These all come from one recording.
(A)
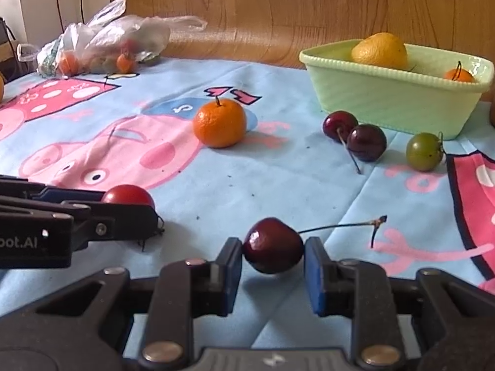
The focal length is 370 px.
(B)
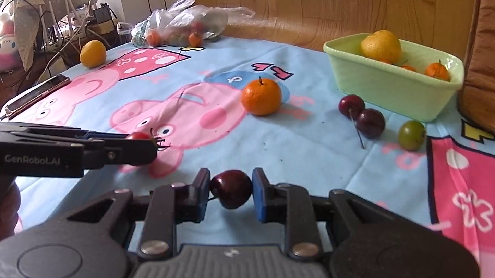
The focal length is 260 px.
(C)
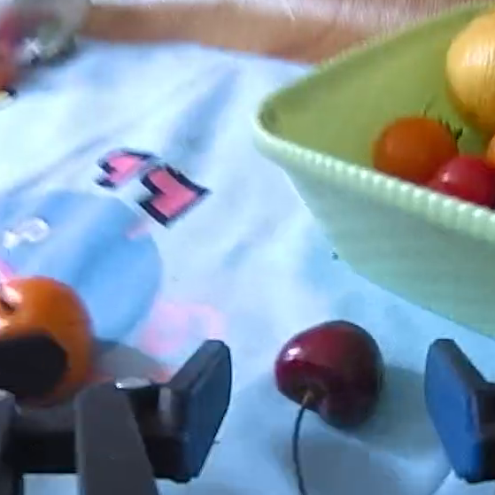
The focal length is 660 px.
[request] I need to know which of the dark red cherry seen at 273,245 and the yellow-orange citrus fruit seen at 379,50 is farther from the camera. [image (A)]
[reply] My answer is the yellow-orange citrus fruit.
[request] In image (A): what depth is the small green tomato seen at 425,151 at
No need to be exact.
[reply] It's about 23 cm away.
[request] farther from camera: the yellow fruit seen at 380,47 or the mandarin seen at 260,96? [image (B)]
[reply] I'd go with the yellow fruit.
